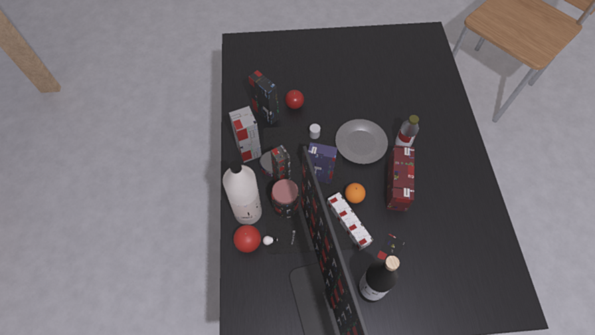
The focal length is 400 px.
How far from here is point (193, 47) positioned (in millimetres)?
2509

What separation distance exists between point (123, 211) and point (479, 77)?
84.22 inches

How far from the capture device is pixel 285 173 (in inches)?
48.57

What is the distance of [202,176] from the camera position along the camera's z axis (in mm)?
2086

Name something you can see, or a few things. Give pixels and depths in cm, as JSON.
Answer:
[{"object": "cylinder", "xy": [314, 131], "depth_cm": 137.6}, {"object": "box", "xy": [349, 221], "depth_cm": 122.6}, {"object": "bottle", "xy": [408, 131], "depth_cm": 129.1}]

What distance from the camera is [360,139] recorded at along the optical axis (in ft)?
4.614

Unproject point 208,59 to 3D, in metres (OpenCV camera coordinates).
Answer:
(-0.548, -0.662, 2.463)

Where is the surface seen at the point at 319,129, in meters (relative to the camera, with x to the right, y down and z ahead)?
(0.076, -0.131, 1.380)

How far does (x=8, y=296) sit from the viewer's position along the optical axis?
179.8cm

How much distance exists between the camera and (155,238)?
1927mm

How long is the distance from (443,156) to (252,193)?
70.2cm

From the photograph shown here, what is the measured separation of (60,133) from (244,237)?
159.7 cm

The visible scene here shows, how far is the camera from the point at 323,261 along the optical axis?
0.976m

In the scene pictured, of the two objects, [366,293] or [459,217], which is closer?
[366,293]

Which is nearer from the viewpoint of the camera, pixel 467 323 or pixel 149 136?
pixel 467 323

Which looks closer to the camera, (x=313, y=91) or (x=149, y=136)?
(x=313, y=91)

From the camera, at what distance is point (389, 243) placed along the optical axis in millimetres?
1236

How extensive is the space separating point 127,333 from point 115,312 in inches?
4.32
